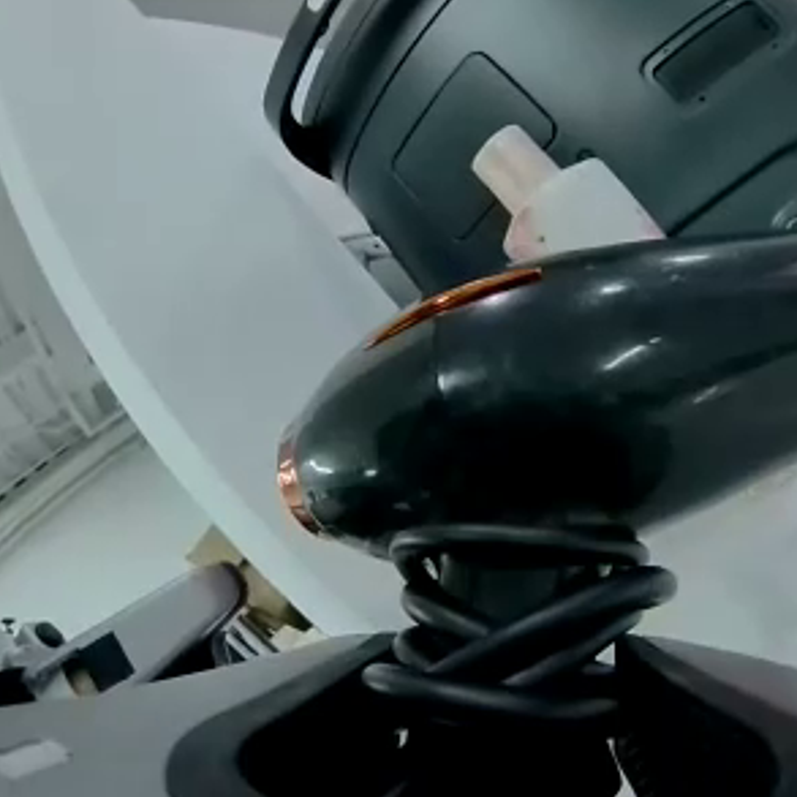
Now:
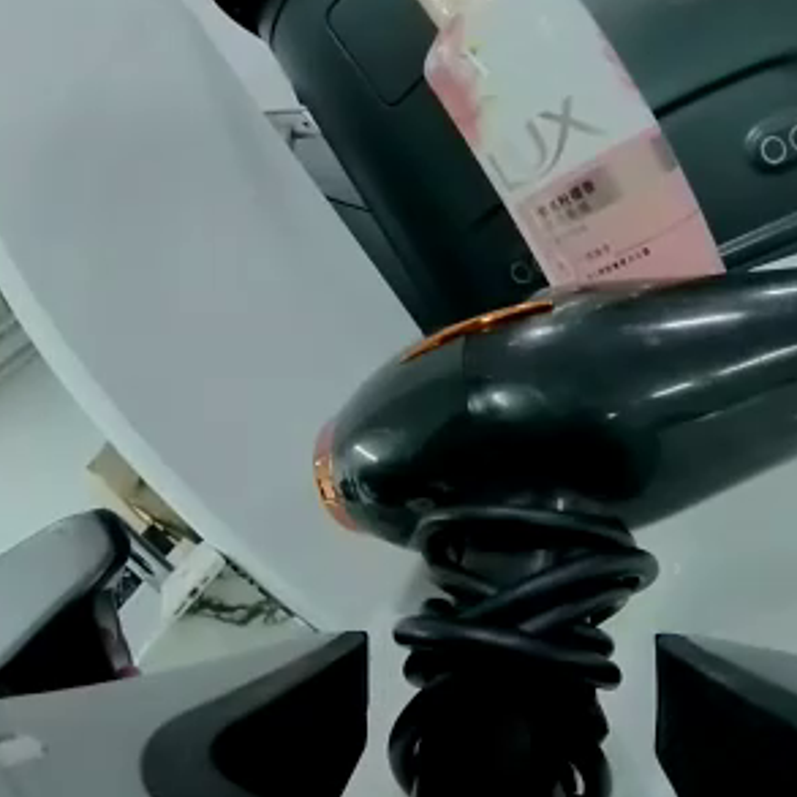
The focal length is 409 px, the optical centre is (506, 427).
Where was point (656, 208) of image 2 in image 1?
hidden
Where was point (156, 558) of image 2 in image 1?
[261, 640]
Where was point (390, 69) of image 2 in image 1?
[453, 206]
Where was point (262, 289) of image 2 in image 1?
hidden
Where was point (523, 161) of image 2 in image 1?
hidden
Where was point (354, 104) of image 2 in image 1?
[427, 239]
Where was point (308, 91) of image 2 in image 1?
[380, 224]
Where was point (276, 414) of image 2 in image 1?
hidden
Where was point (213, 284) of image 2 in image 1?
hidden
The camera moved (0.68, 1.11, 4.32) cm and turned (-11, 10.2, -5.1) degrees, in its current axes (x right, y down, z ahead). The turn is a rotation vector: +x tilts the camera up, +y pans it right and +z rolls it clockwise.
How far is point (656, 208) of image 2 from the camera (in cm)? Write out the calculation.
In image 1: hidden, so can't triangulate
Estimated depth: about 13.4 cm
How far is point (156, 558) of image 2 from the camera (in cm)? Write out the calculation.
In image 1: (261, 640)
Lens distortion: too large to triangulate
Estimated depth: about 42.5 cm
